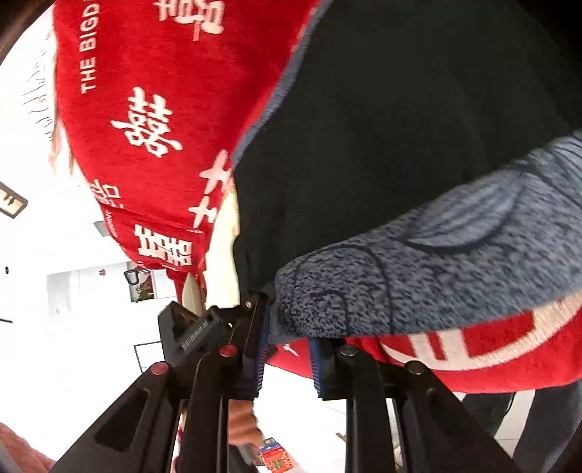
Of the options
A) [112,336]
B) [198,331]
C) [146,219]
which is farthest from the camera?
[112,336]

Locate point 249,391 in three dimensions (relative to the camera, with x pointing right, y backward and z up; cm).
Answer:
(-1.3, -6.1, -5.0)

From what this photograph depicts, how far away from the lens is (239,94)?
0.363 meters

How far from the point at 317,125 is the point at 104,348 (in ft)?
12.378

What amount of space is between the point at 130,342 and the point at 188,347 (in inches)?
135.64

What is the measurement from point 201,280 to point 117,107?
97.4 centimetres

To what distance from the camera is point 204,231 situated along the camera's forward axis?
84.8 centimetres

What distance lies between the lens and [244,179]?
37.0cm

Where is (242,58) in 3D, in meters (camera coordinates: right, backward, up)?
(-0.078, -0.289, 0.300)

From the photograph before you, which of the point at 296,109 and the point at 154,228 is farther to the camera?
the point at 154,228

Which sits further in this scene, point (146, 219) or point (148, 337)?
point (148, 337)

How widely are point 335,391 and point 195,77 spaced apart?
1.527 feet

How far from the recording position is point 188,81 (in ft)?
1.055

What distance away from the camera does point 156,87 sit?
0.323 m

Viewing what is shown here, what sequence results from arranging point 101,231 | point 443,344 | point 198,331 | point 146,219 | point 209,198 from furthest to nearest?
point 101,231 > point 146,219 > point 209,198 > point 198,331 > point 443,344

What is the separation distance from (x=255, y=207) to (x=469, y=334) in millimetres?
294

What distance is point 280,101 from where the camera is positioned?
293 millimetres

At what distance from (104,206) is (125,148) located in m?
0.443

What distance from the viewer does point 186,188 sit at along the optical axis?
61.4 cm

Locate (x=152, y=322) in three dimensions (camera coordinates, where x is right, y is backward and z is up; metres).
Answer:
(-2.007, -2.691, -1.226)

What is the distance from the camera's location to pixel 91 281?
245.6 cm

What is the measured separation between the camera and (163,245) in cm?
105.7

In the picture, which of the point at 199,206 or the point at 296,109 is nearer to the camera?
the point at 296,109
